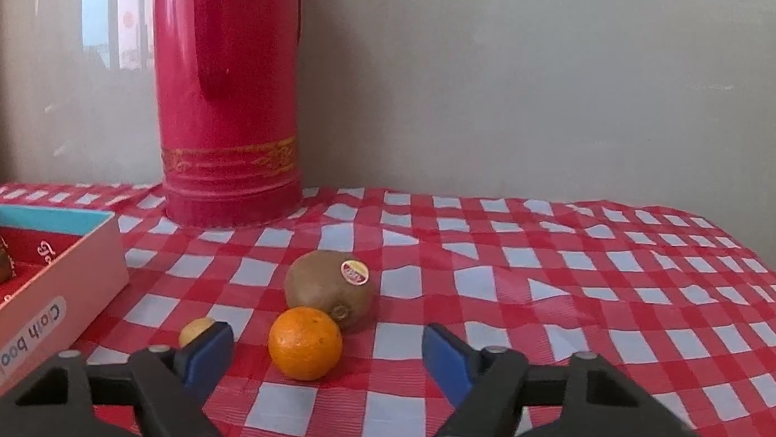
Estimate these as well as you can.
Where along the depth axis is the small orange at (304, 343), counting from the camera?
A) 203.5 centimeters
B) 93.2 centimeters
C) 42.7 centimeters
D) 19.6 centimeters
D
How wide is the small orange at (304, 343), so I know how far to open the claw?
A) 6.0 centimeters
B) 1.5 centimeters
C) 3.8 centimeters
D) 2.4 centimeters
C
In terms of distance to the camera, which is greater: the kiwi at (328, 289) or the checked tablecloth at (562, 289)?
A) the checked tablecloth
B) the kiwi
A
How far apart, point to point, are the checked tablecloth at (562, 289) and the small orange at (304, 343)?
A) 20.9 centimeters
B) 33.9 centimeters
A
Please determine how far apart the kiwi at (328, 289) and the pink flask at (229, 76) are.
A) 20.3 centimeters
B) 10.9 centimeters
A
